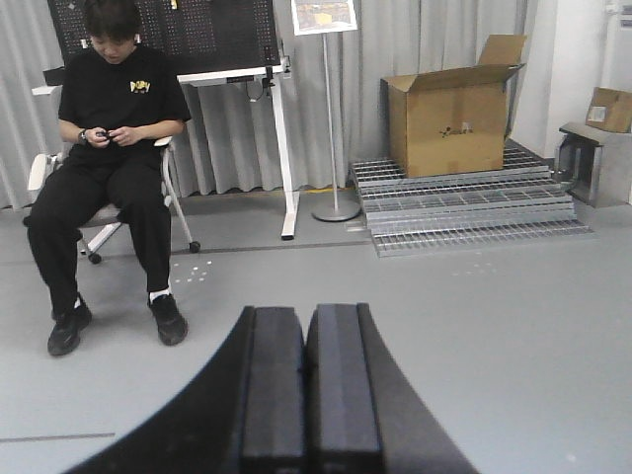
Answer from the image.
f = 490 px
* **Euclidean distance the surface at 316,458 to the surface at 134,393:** 1.63 m
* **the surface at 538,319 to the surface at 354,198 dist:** 1.40 m
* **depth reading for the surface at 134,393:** 1.52 m
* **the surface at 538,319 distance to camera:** 1.69 m
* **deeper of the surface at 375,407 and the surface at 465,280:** the surface at 465,280
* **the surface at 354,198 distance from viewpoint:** 2.91 m
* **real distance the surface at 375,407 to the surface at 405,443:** 0.01 m
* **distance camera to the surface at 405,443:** 0.08 m
